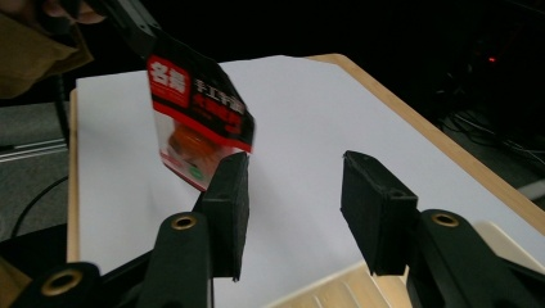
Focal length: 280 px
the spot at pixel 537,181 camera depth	1431 mm
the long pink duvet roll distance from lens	Not visible
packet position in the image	199,122
